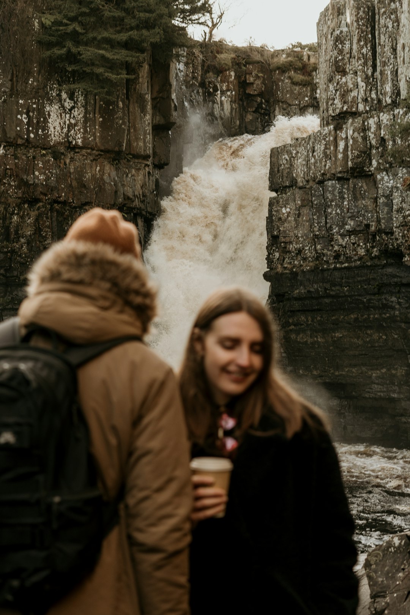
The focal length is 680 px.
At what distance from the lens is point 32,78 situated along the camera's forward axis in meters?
18.4

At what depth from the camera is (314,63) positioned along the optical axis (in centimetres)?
2677

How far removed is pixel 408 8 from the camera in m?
14.8

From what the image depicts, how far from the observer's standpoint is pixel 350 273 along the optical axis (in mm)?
15898

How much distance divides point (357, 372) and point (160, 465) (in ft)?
47.8

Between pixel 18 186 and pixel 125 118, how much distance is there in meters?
3.61

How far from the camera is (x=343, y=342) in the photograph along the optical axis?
16094 millimetres

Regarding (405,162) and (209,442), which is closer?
(209,442)

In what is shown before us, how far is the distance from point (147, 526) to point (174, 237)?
19055 millimetres

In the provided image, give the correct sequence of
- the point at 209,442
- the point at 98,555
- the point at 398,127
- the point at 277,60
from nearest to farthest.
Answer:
the point at 98,555
the point at 209,442
the point at 398,127
the point at 277,60

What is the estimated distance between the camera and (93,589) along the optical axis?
1864mm

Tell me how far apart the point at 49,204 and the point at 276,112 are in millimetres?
11234

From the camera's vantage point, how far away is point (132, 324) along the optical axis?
82.8 inches

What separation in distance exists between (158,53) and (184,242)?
217 inches

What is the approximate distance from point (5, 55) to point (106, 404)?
18.4 meters

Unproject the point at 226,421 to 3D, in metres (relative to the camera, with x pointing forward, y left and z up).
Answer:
(2.34, -0.07, -0.39)

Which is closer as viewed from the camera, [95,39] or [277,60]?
[95,39]

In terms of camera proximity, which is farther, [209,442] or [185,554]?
[209,442]

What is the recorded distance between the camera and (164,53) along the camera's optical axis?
1991cm

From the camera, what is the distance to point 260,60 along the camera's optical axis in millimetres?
26266

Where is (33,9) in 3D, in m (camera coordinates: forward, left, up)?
(18.20, 4.56, 7.94)

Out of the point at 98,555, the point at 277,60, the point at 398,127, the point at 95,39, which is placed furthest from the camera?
the point at 277,60

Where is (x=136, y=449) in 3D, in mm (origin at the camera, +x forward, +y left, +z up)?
(1940, 194, -403)
